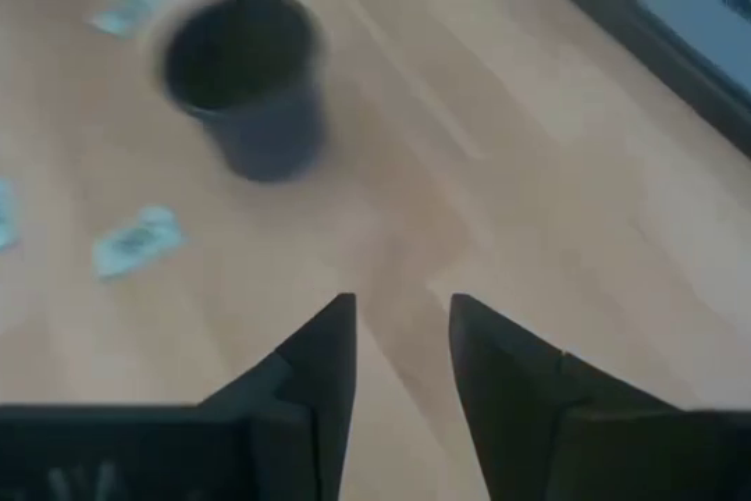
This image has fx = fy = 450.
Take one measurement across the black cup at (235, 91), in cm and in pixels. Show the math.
True size ~ 8.5 cm
Edges: (171, 96), (316, 85)
Apparent size = sqrt((316 - 171)**2 + (96 - 85)**2) = 145 px
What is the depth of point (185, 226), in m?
0.329
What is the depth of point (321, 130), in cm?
32.9
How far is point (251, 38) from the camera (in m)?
0.310
